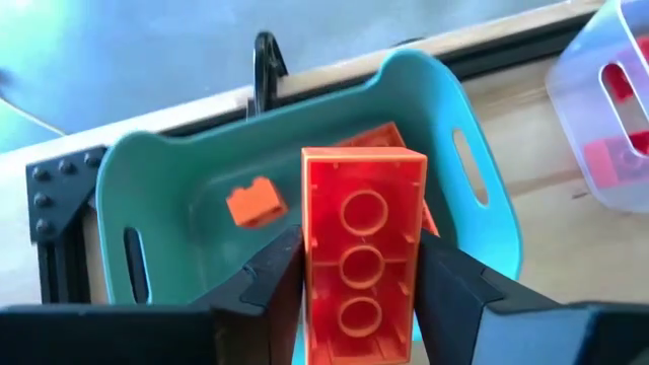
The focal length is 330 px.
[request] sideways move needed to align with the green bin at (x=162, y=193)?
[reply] 12.7 centimetres left
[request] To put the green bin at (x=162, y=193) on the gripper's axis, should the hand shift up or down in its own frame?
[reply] down
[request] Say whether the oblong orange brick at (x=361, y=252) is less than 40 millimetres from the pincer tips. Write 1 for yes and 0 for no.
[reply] 1
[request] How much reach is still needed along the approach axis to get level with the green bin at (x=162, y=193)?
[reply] 11.9 centimetres
